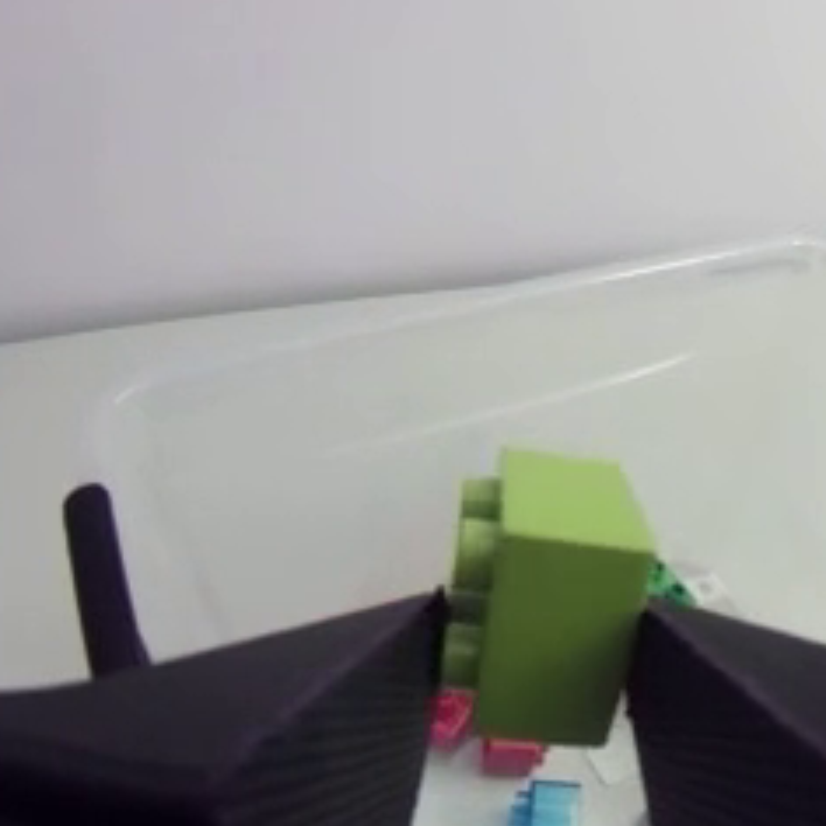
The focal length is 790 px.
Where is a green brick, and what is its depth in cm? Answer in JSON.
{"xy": [551, 530], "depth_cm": 9.6}
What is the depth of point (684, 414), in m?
0.32
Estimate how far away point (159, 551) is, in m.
0.21
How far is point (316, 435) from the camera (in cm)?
23.4
